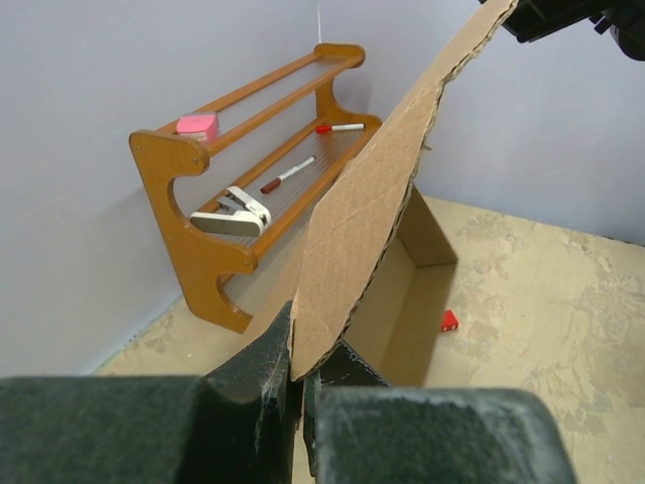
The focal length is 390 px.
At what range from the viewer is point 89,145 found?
48.3 cm

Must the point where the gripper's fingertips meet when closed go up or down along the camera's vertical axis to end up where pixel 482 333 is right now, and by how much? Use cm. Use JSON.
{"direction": "down", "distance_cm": 10.7}

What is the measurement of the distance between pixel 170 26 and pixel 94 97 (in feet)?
0.510

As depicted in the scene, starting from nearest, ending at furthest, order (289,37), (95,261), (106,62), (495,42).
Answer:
(106,62), (95,261), (495,42), (289,37)

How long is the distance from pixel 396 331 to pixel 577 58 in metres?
0.581

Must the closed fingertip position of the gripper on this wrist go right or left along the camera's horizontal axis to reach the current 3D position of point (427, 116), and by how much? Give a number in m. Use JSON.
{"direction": "right", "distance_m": 0.032}

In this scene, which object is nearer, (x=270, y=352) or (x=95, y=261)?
(x=270, y=352)

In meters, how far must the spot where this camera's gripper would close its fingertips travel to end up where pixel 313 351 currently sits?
0.056

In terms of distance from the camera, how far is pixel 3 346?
45.4 cm

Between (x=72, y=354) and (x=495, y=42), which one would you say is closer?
(x=72, y=354)

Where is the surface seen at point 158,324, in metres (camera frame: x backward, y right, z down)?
(-0.621, -0.269, 0.125)

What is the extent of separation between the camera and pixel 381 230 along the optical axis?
0.093m

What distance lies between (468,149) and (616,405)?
53.8 cm

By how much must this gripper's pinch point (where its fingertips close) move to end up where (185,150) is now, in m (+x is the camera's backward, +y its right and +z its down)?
(-0.274, -0.145, -0.127)

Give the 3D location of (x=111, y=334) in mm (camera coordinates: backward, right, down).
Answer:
(-579, -322, 132)

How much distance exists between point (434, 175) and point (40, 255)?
2.490ft

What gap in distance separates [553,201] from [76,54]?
33.61 inches

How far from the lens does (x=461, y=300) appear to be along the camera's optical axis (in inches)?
25.14

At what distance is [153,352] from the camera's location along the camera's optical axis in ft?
1.897

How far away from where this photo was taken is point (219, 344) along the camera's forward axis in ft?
1.924

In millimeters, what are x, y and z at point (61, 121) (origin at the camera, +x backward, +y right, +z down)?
(-449, -308, -143)

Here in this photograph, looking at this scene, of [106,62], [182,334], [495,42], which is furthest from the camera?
[495,42]

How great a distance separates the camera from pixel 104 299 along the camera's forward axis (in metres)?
0.556

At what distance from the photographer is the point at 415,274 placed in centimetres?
49.7

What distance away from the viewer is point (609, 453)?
0.447 meters

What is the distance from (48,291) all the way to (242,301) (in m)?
0.268
